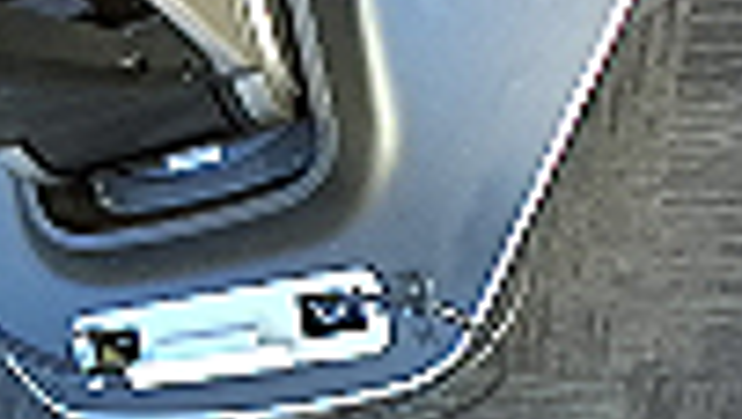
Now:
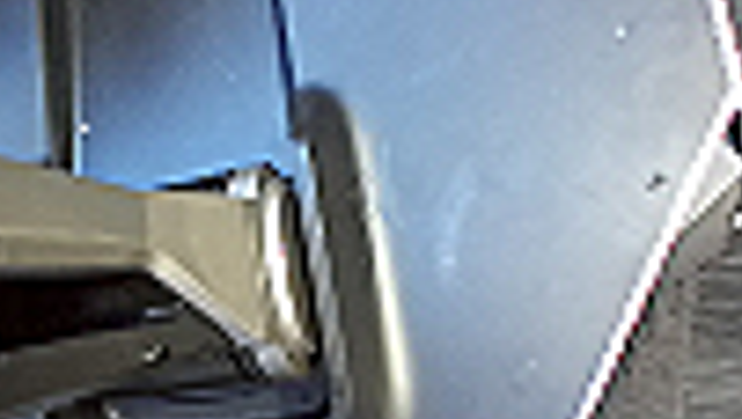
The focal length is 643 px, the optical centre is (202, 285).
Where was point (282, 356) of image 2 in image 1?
[267, 94]
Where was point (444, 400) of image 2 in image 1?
[429, 131]
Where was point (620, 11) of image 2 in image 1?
out of view
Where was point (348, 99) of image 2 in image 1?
out of view
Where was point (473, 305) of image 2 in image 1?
[457, 28]
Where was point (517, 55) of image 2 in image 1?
out of view
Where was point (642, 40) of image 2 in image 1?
out of view
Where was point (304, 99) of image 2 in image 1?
out of view
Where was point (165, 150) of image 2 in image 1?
out of view
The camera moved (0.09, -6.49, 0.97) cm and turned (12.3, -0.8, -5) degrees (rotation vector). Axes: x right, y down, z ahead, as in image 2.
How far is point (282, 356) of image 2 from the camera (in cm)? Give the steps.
Match in image 1: (267, 94)
Lens distortion: small
With the camera's turn undone = (267, 94) rotated by (-12.3, 0.8, 5) degrees = (283, 243)
Disparity in y = 243 - 356 = -113 px
Pixels from centre = 243 - 285 = -42 px
Depth = (focal length · move down - pixels from centre · move ahead) / disparity = (643 · (-6.49) - (-42) · 0.97) / (-113) = (-4173.07 - (-40.74)) / (-113) = -4132.33 / (-113) = 36.6 cm
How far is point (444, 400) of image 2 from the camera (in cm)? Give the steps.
Match in image 1: (429, 131)
Lens distortion: small
With the camera's turn undone = (429, 131) rotated by (-12.3, 0.8, 5) degrees = (440, 291)
Disparity in y = 291 - 400 = -109 px
Pixels from centre = 291 - 285 = 6 px
Depth = (focal length · move down - pixels from centre · move ahead) / disparity = (643 · (-6.49) - 6 · 0.97) / (-109) = (-4173.07 - 5.82) / (-109) = -4178.89 / (-109) = 38.3 cm
